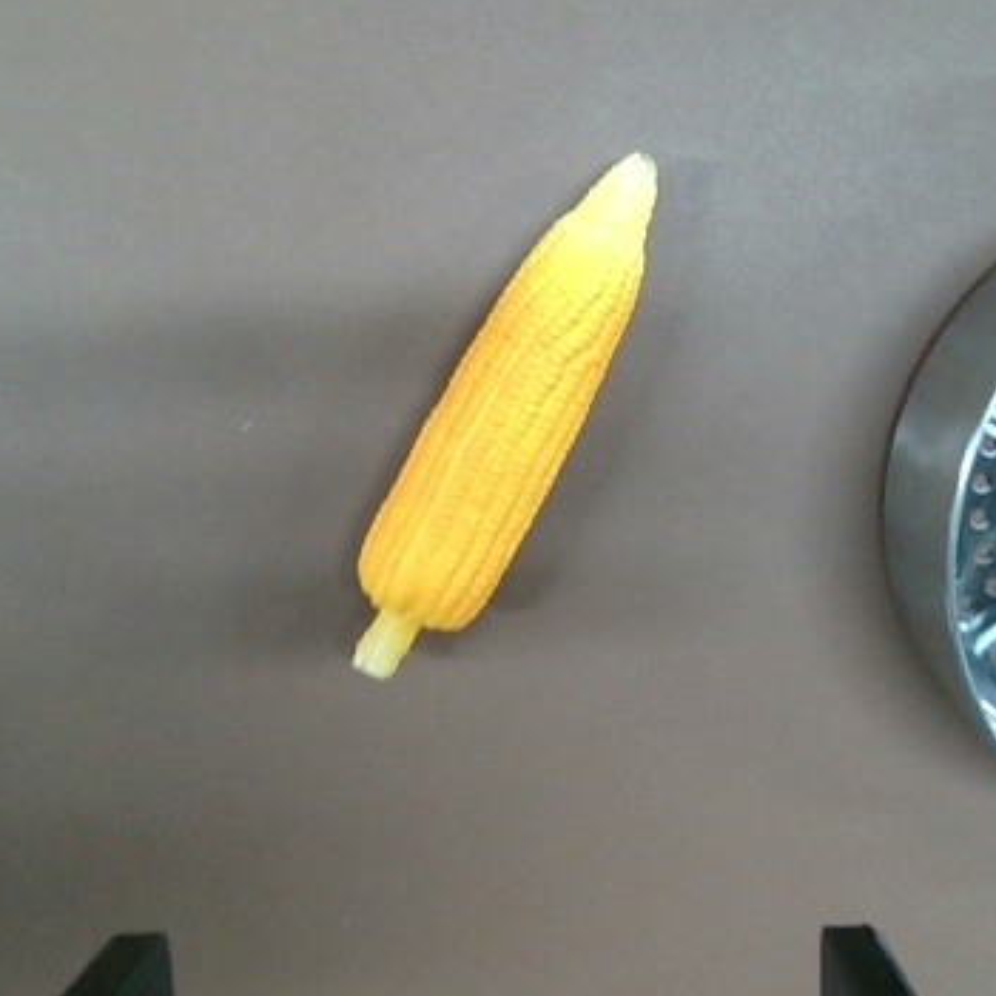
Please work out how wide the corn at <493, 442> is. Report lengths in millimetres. 46 millimetres
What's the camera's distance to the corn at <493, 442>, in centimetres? 38 centimetres
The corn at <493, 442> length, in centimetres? 21 centimetres
